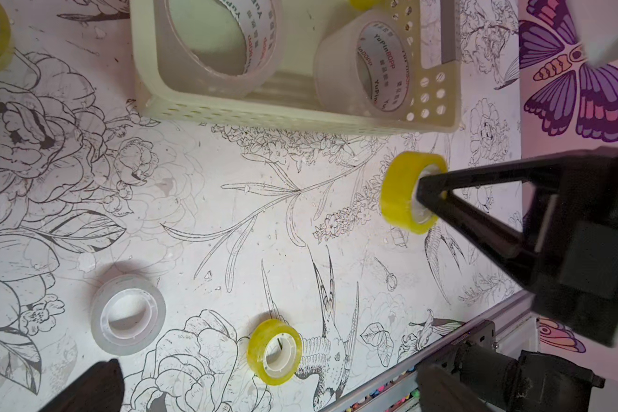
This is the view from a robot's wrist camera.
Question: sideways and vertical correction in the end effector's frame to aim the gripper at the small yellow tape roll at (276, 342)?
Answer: 0.7 centimeters right, then 15.0 centimeters down

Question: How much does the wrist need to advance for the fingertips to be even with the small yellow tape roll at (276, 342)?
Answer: about 14.2 centimeters

